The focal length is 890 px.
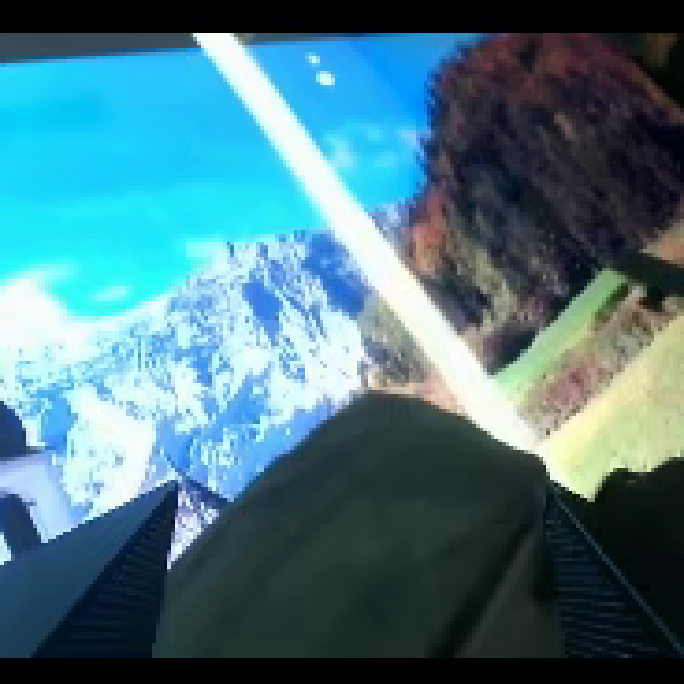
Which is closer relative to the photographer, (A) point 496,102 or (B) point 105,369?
(B) point 105,369

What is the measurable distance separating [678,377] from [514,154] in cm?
26.1

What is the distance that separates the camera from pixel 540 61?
0.914 metres

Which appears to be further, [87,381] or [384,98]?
[384,98]

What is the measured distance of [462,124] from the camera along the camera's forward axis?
806 millimetres

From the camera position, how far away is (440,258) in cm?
68.3

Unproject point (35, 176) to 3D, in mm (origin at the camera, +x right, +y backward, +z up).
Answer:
(-211, -617, 114)

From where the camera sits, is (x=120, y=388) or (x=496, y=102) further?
(x=496, y=102)

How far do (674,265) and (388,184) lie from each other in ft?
0.808

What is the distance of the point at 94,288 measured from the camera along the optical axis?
1.880 ft

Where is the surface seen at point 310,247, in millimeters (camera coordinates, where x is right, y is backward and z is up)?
(-23, -661, 70)

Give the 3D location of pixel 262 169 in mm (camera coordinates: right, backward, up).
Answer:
(-62, -695, 134)

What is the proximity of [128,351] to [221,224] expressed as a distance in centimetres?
13.4

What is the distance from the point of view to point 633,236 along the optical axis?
75.7cm

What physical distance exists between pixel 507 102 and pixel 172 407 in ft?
1.586

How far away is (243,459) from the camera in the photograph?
1.723 feet

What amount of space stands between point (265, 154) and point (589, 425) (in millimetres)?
323

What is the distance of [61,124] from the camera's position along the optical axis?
65.9cm

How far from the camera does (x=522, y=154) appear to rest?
799 millimetres

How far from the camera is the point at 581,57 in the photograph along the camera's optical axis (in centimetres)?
94.2

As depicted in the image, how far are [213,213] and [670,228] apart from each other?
0.399 m
